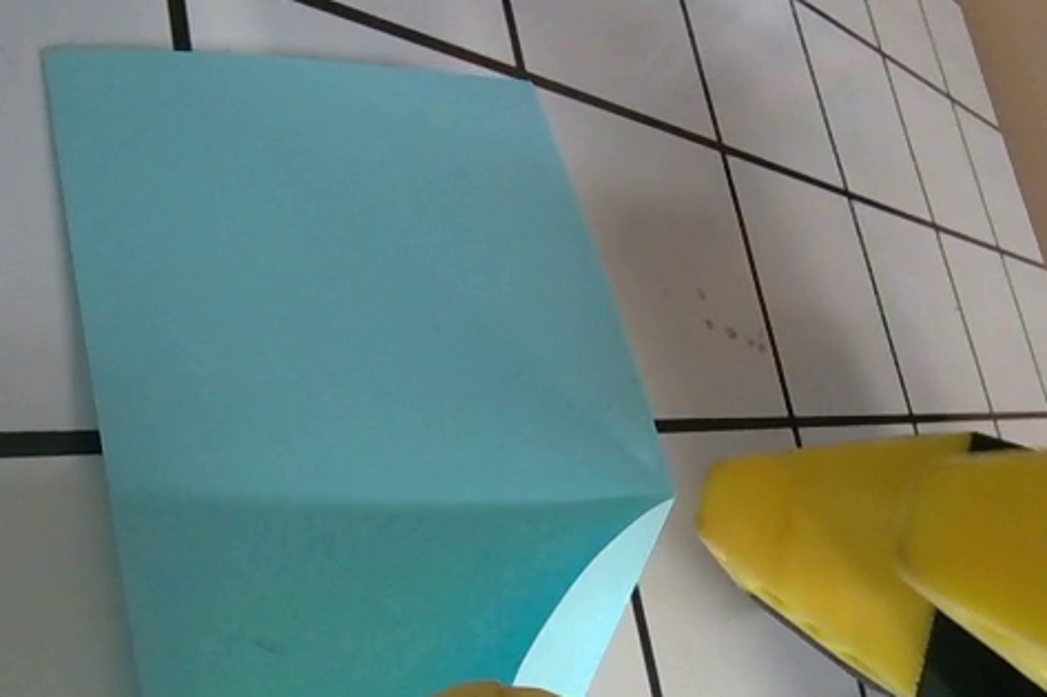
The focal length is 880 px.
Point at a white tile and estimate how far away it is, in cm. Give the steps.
Position in the image: (651, 189)
Edges: (629, 123), (733, 415)
Size in pixels = √((733 − 629)² + (415 − 123)²) = 310 px
Physical size ≈ 9.5 cm
Depth = focal length × physical size / size in pixels = 880 × 9.5 / 310 = 27.0 cm
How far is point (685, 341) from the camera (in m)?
0.258
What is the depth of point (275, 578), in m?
0.150
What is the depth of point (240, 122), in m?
0.172
